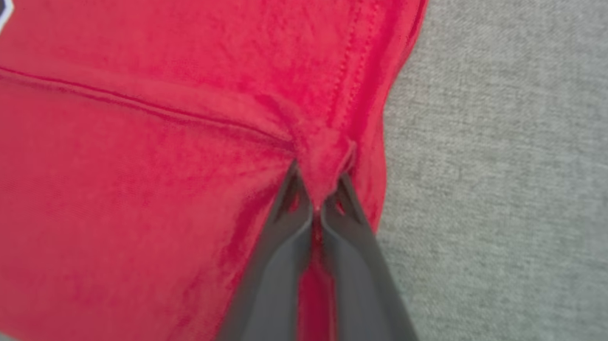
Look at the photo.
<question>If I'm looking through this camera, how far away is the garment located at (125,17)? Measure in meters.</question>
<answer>About 0.119 meters</answer>
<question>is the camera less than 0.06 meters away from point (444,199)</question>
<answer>No</answer>
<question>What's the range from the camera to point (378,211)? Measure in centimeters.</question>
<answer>About 10.2 centimeters</answer>
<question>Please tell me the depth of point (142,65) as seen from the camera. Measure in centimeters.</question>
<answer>About 11.6 centimeters</answer>
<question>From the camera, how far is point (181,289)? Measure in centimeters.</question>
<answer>About 10.7 centimeters</answer>
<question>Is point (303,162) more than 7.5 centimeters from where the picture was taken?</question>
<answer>Yes</answer>
